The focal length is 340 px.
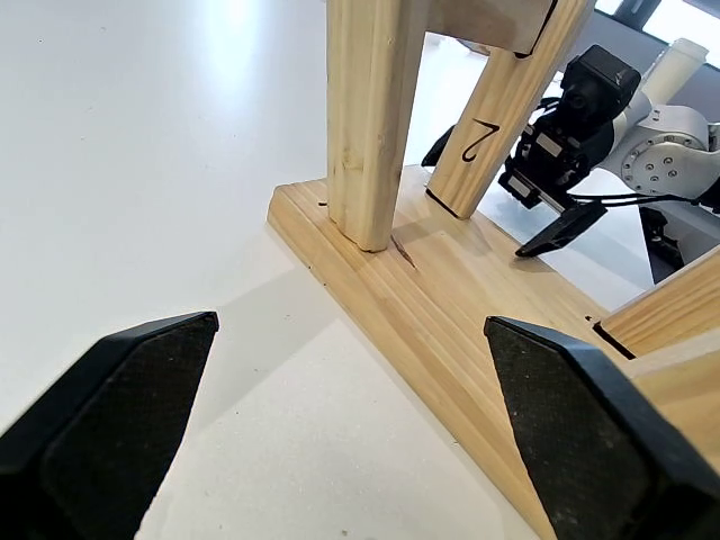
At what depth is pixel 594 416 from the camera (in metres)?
0.058

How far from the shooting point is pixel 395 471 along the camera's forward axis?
14.3cm

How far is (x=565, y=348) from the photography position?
2.68 inches

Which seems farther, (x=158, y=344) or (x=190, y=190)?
(x=190, y=190)

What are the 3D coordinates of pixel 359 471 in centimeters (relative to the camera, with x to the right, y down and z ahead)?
(0.0, 7.2, 13.9)

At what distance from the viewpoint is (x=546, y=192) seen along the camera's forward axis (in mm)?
273

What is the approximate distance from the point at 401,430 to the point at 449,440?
0.080 ft

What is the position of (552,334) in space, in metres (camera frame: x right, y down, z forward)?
(0.043, 0.009, 0.076)

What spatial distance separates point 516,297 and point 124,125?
0.286 m

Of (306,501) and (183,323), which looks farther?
(306,501)

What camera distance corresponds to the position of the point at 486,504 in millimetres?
147

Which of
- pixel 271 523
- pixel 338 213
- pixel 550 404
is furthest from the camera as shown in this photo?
pixel 338 213

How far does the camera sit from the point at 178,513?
0.112 meters

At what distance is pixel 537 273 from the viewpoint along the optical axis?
0.234 metres

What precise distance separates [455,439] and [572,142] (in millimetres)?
219

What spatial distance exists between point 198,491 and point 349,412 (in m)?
0.064

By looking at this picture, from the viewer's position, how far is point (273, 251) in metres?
0.205

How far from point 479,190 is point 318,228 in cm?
12.3

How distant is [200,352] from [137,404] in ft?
0.083

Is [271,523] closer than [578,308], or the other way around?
[271,523]

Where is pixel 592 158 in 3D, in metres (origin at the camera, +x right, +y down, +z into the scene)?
(0.175, -0.102, 0.257)

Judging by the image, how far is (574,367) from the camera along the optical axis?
0.208 ft

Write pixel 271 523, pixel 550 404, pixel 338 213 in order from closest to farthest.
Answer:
1. pixel 550 404
2. pixel 271 523
3. pixel 338 213
